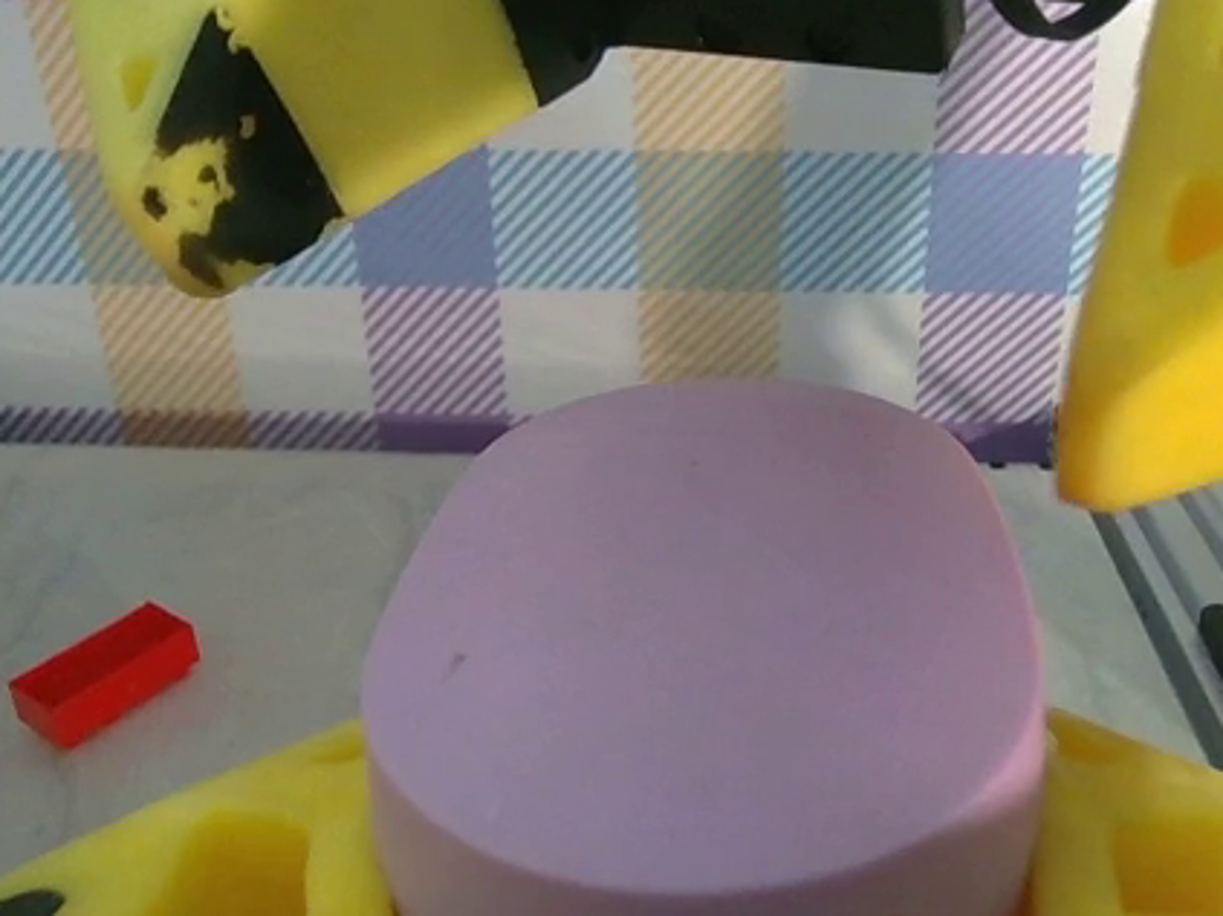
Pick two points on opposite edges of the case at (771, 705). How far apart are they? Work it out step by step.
Actual span ≈ 3.8 cm
Endpoints: (362, 705), (1042, 705)
Span in pixels = 1042 - 362 = 680 px
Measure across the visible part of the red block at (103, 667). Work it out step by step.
Actual span ≈ 3.7 cm
Endpoints: (85, 636), (129, 711)
Span in pixels = sqrt((129 - 85)^2 + (711 - 636)^2) = 87 px
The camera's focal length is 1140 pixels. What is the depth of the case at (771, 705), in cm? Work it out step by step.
Distance from the camera = focal length * actual span / span in pixels = 1140 * 3.8 / 680 = 6.4 cm
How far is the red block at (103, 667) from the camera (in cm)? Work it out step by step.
Distance from the camera = focal length * actual span / span in pixels = 1140 * 3.7 / 87 = 48.5 cm
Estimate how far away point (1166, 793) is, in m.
0.070
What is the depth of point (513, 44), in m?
0.144
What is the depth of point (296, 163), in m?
0.112
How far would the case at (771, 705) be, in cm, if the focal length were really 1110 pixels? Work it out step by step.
Distance from the camera = focal length * actual span / span in pixels = 1110 * 3.8 / 680 = 6.2 cm
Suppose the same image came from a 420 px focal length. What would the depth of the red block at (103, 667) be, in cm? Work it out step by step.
Distance from the camera = focal length * actual span / span in pixels = 420 * 3.7 / 87 = 17.9 cm
